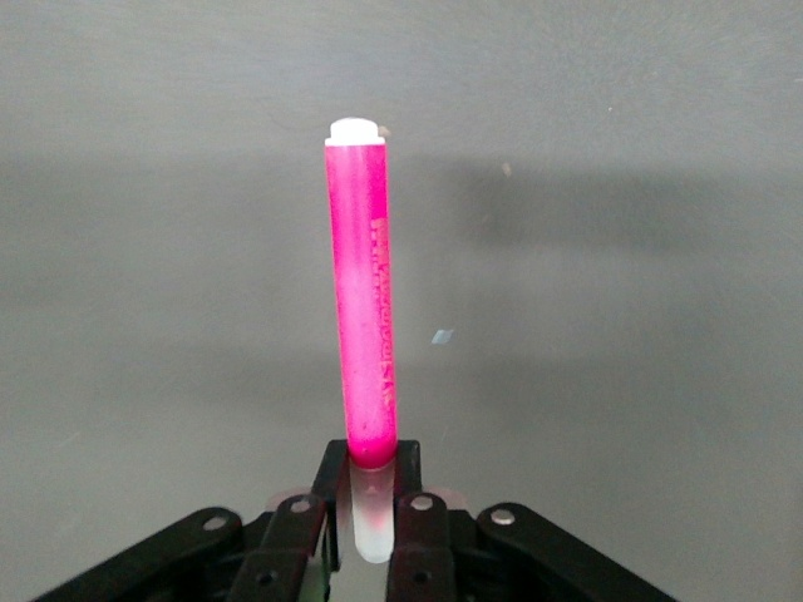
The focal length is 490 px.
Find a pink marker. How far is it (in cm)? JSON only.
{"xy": [355, 147], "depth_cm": 12.5}
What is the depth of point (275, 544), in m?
0.099
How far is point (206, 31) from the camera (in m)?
0.188
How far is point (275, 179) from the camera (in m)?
0.210
